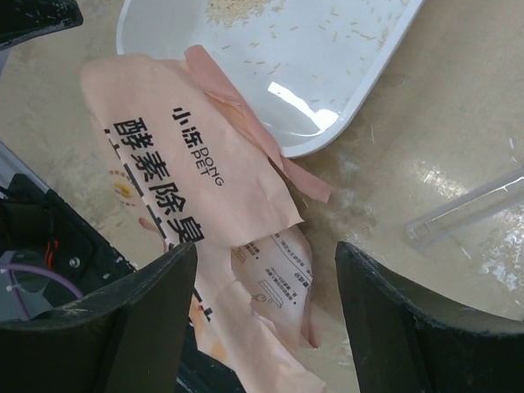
For this frame, decide whether the end effector is aligned with the litter box at (x=305, y=60) to within 50 millimetres.
a: Yes
b: No
Answer:
b
For this frame, decide whether the end effector is aligned with the orange-pink litter bag at (x=188, y=149) to within 30 millimetres.
a: No
b: Yes
Answer:
a
How much distance separates the camera from the litter box at (x=305, y=60)?
a: 686 millimetres
b: 1309 millimetres
c: 359 millimetres
d: 188 millimetres
Answer:
c
